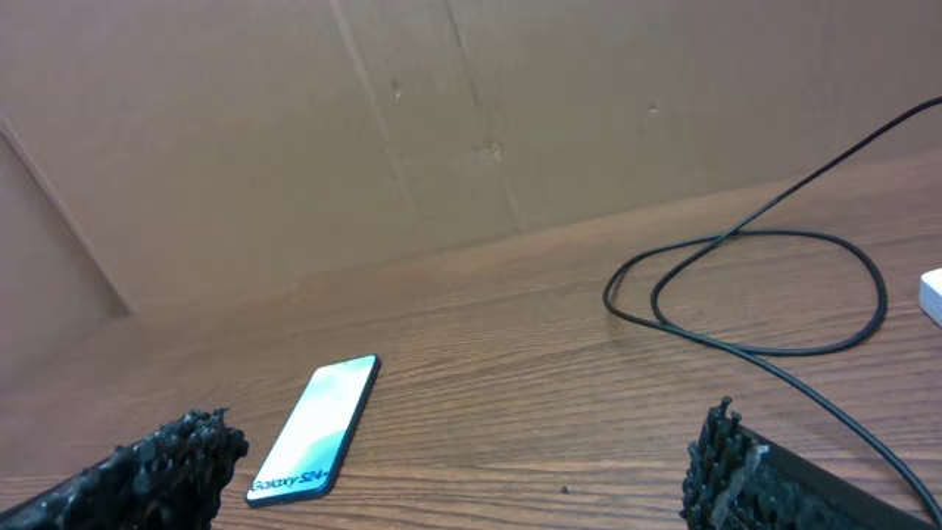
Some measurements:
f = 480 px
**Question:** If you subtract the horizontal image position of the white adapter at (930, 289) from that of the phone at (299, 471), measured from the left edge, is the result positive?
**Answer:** No

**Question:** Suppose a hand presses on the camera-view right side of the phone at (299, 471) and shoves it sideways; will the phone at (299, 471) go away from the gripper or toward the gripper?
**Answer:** Away from the gripper

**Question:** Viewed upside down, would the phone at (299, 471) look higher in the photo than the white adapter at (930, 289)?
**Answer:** Yes

